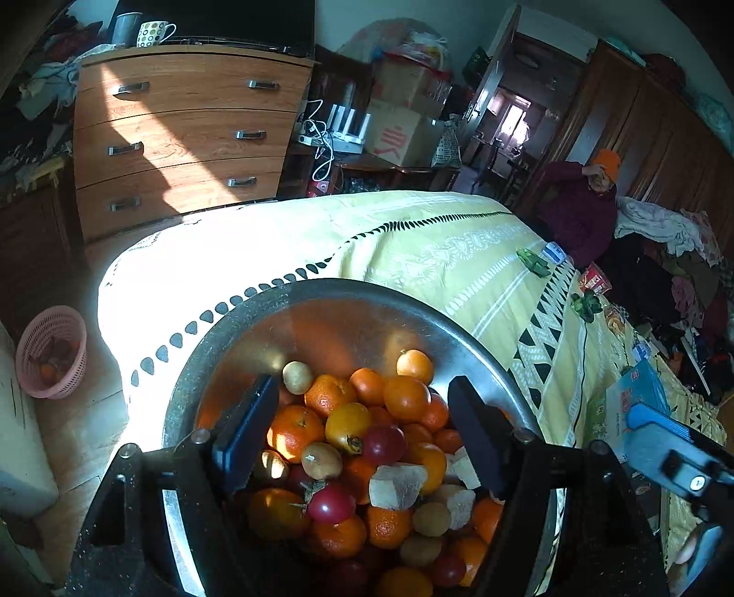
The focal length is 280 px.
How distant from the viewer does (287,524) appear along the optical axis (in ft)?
0.368

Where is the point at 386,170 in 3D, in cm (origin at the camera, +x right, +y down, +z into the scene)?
(10.3, -68.3, 130.5)

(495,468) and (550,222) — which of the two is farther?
(550,222)

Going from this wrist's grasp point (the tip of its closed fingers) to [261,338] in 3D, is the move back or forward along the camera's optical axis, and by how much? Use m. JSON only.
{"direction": "forward", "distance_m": 0.031}

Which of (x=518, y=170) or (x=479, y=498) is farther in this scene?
(x=518, y=170)

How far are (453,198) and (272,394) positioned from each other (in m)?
0.831

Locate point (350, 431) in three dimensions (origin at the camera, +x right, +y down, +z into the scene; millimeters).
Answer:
(-9, 74, 156)

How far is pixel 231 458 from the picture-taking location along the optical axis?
0.215 ft

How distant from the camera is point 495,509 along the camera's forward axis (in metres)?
0.133

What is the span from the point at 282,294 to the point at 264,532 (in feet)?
0.473

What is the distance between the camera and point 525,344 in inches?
15.95

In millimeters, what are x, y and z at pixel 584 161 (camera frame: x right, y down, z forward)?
(1475, -977, 1283)

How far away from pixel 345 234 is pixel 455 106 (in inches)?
72.10

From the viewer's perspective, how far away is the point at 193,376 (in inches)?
4.36

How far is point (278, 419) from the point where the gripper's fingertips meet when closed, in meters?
0.073

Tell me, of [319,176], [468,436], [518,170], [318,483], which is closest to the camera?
[468,436]

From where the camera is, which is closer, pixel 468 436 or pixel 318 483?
pixel 468 436

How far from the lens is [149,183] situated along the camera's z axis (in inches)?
22.92

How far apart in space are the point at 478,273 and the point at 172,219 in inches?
35.07

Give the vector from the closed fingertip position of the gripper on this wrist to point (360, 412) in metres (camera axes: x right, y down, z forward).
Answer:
(-0.003, 0.032, 0.040)

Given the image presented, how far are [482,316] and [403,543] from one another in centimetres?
34.7

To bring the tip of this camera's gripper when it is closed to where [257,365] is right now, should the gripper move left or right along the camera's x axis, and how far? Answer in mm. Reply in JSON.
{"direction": "left", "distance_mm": 66}

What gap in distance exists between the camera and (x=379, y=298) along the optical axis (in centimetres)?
23.0

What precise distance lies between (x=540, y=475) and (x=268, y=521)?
13.0 cm

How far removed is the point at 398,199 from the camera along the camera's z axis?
1.945ft

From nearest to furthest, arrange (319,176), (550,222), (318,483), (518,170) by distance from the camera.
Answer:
(318,483)
(319,176)
(550,222)
(518,170)

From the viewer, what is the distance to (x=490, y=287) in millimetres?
483
